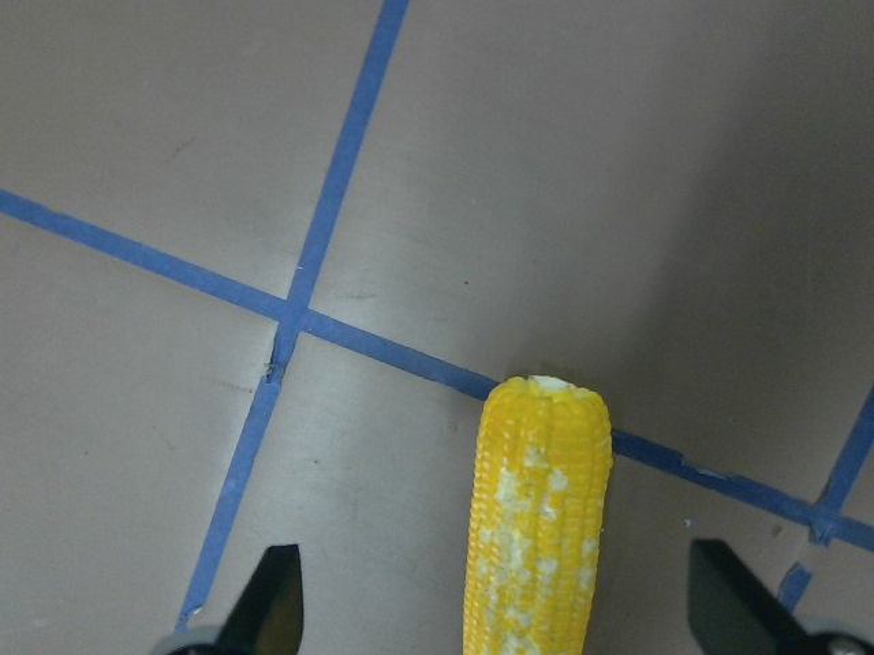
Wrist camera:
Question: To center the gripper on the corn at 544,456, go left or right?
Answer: Right

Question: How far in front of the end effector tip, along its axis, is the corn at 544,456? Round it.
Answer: 6 cm

